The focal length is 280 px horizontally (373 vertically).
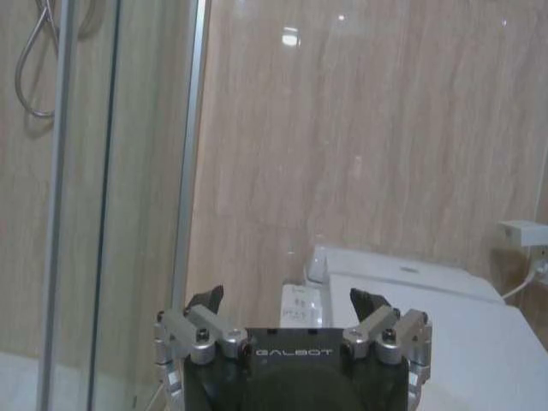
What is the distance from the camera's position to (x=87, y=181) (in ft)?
1.41

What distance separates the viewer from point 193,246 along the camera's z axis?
0.81 meters

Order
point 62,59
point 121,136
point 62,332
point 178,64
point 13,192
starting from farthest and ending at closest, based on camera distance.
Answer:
point 13,192, point 178,64, point 121,136, point 62,332, point 62,59

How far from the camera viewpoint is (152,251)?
0.74 metres

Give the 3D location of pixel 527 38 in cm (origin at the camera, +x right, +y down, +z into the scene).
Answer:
(73.0, -37.4, 80.9)

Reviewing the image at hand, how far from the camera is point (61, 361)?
437mm

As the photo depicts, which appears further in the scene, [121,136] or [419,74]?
[419,74]

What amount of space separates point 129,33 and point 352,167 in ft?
1.95

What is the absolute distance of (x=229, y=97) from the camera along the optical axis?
2.594 feet

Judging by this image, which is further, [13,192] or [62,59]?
[13,192]

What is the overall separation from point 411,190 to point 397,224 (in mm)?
86

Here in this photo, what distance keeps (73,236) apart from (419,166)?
84.6 centimetres

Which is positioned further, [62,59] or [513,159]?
[513,159]

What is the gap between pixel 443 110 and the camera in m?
0.82

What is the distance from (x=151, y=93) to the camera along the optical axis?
0.61 metres

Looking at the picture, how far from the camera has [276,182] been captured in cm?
80.2

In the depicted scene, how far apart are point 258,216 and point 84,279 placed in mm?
442

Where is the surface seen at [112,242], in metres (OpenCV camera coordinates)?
(-0.314, 0.049, 0.529)

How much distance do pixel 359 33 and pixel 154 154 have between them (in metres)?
0.61

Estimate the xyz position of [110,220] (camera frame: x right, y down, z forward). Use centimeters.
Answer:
(-30.7, 1.6, 51.1)

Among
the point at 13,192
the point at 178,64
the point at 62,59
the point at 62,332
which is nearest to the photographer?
the point at 62,59

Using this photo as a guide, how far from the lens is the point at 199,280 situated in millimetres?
809

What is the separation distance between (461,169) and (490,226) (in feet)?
0.52
